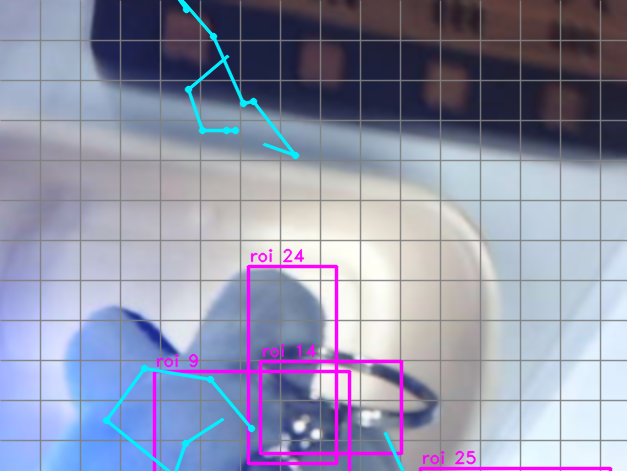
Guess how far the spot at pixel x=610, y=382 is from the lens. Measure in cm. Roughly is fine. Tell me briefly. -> About 29 cm.
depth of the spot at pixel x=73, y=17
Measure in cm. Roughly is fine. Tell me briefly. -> Somewhere near 23 cm.
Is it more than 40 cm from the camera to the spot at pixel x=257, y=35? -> No
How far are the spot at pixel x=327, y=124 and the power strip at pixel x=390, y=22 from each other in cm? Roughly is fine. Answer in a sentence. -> That's roughly 4 cm.
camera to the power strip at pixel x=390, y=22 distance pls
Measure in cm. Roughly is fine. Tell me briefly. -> Roughly 23 cm from the viewpoint.
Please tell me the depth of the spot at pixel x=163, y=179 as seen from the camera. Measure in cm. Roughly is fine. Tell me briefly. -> About 22 cm from the camera.
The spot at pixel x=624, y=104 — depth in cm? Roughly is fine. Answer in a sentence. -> Its depth is about 25 cm.
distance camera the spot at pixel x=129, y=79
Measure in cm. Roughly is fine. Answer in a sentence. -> It's roughly 23 cm from the lens.
